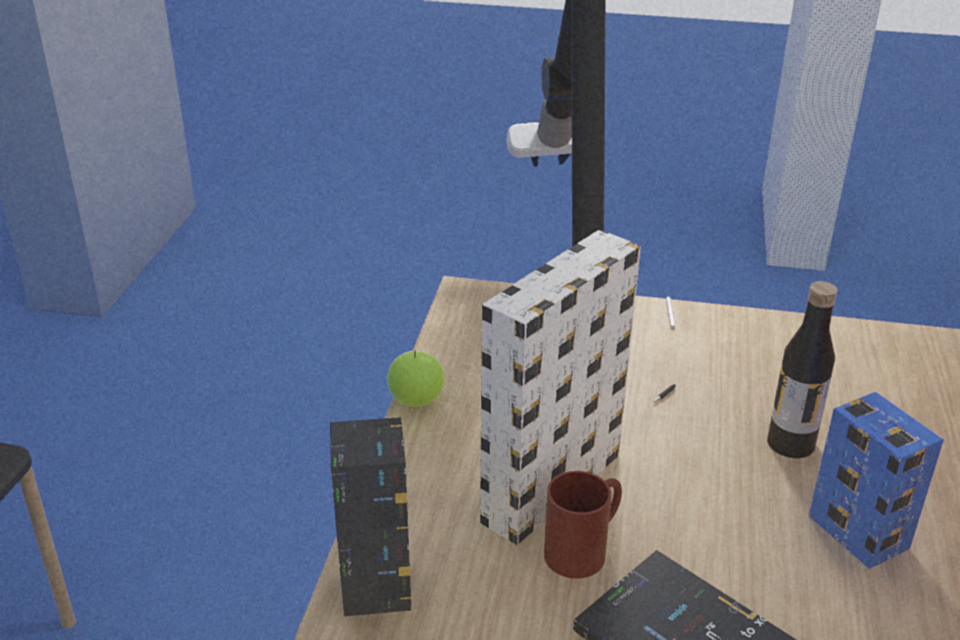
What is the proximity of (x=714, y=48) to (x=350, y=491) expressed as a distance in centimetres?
459.4

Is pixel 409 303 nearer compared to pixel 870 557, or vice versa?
pixel 870 557

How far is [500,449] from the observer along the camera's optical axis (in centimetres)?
118.8

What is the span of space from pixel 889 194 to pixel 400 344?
1.963 m

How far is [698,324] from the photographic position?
1.621 m

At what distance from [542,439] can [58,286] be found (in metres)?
2.436

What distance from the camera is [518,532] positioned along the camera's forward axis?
123.3 cm

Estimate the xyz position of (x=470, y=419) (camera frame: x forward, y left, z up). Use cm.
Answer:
(143.2, 1.2, -12.9)

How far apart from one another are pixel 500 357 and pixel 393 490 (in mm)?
174

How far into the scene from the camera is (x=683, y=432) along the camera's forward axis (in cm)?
141.3

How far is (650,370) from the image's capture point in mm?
1525

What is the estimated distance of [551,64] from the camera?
59.89 inches

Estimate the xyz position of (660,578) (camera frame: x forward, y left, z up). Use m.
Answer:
(1.182, -0.194, -0.277)

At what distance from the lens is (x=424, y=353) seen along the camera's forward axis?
56.69 inches

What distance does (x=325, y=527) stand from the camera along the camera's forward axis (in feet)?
8.371

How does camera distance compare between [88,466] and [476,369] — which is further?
[88,466]

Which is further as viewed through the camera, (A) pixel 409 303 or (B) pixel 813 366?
(A) pixel 409 303
